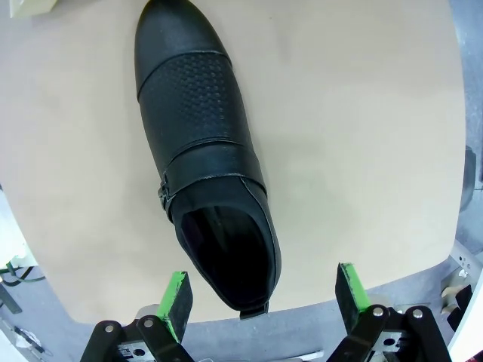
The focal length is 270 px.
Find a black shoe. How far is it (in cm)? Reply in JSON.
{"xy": [213, 191], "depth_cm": 16.1}
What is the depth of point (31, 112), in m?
0.24
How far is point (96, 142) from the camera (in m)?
0.25
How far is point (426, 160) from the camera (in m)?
0.26
